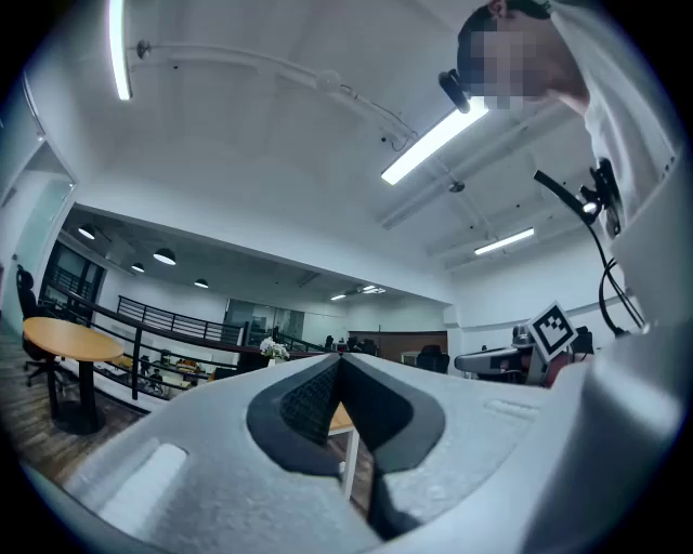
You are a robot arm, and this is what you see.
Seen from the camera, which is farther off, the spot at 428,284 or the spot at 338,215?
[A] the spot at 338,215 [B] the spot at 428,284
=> B
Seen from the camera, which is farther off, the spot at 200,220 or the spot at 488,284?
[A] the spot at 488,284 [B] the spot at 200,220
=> A
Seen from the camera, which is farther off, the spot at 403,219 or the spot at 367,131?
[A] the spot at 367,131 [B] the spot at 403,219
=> B
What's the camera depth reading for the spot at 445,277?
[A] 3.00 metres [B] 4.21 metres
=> B
